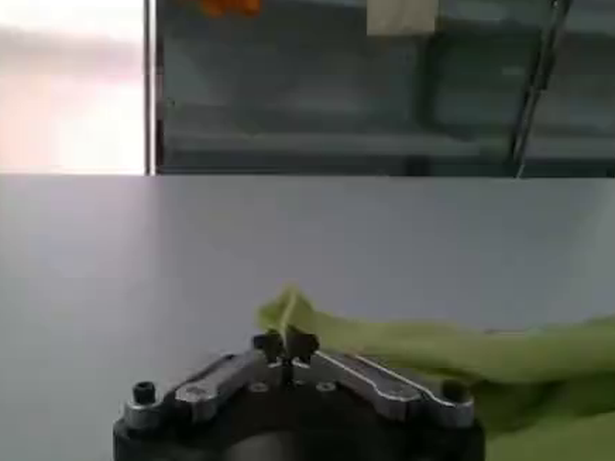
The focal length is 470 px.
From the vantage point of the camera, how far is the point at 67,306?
29.4 centimetres

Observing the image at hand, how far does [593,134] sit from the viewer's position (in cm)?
196.8

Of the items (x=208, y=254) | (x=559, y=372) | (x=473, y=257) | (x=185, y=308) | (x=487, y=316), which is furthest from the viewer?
(x=473, y=257)

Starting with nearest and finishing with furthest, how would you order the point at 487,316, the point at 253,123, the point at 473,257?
the point at 487,316 → the point at 473,257 → the point at 253,123

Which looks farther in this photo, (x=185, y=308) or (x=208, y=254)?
(x=208, y=254)

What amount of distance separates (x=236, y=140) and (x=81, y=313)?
889mm

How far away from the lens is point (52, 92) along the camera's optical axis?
146.3cm

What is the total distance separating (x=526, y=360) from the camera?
0.24m

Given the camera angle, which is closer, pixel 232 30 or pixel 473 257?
pixel 473 257

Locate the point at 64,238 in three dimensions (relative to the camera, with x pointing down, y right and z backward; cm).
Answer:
(0.7, -21.2, -38.4)

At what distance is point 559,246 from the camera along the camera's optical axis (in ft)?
1.68

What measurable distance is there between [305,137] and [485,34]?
793mm

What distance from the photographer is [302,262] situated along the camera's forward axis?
1.317ft

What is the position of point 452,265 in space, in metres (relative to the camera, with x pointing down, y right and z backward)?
(0.032, 0.127, -0.434)

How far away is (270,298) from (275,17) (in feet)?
4.20

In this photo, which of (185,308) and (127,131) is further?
(127,131)

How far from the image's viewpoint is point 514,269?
441 millimetres

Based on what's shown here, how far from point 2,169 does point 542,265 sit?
1.68 m

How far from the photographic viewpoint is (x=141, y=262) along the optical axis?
1.198ft

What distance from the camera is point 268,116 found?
1.40 meters

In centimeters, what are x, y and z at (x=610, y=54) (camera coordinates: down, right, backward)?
(-66.8, 113.5, -188.7)

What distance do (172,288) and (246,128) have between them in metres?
0.94

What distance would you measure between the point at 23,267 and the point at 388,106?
148.6 cm
